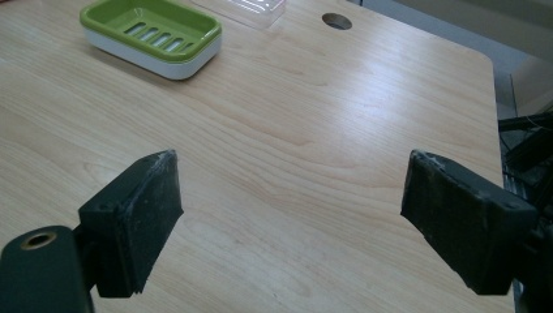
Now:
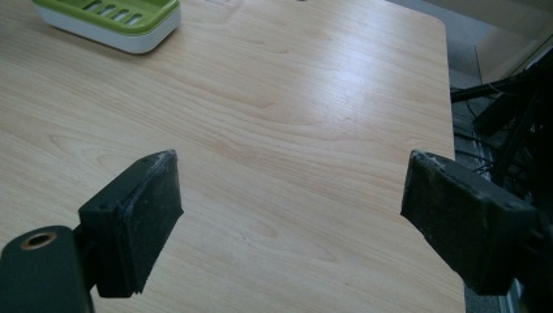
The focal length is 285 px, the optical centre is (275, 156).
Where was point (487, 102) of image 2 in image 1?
[522, 135]
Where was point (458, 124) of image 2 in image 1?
hidden
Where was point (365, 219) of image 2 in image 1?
[407, 283]
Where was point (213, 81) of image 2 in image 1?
[249, 113]
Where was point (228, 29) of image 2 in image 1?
[267, 57]
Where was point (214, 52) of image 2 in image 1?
[252, 82]
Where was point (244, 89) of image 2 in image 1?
[281, 123]
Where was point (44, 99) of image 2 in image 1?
[83, 124]
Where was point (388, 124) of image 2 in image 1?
hidden
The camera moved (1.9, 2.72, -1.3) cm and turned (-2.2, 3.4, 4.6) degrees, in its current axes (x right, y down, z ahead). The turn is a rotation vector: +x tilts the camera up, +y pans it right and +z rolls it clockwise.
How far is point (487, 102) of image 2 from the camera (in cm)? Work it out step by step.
In image 1: (522, 135)
Lens distortion: small
Without the rotation = (522, 135) rotated by (2.2, -3.4, -4.6) degrees = (492, 107)
Parallax in x = 492 - 487 = 5 px, too small to triangulate
Depth ~ 142.3 cm
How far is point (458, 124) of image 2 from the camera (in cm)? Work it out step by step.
In image 1: hidden, so can't triangulate
Depth ~ 135.7 cm
